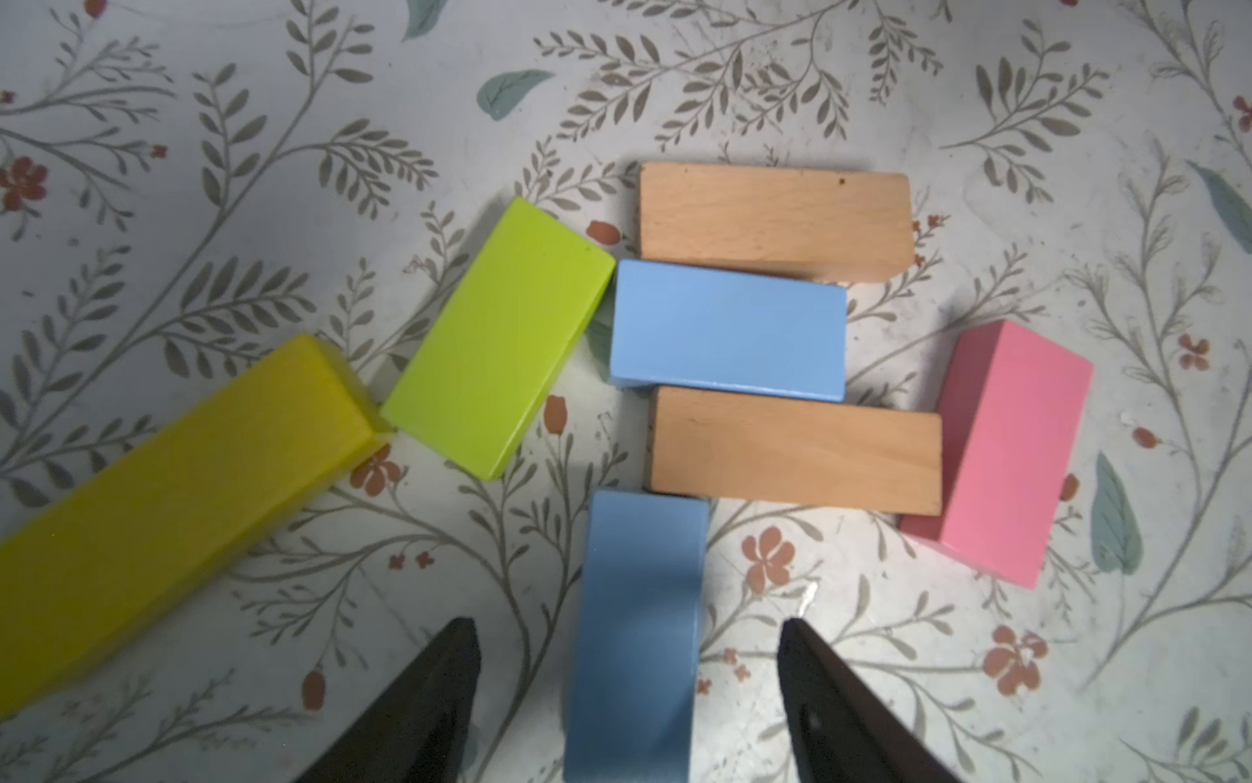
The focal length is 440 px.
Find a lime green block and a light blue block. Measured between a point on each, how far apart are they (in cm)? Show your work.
Lime green block: pixel (476, 382), depth ≈ 10.4 cm
Light blue block: pixel (706, 327), depth ≈ 11.2 cm
Offset across the image ≈ 5.7 cm
Depth offset = 11.2 − 10.4 = 0.8 cm
Distance = √(offset across the image² + depth offset²) = √(5.7² + 0.8²) = 5.8 cm
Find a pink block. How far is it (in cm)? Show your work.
Position in the image: (1014, 384)
Edge pixels: (965, 563), (1035, 335)
Size in the image = √((1035 − 965)² + (563 − 335)²) = 239 px
Actual size ≈ 6.1 cm
Depth = focal length × actual size ÷ size in the image = 440 × 6.1 ÷ 239 = 11.2 cm
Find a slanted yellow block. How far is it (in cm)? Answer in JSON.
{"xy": [176, 509], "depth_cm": 9.6}
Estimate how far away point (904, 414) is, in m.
0.114
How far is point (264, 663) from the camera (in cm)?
10.6
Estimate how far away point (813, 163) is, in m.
0.136
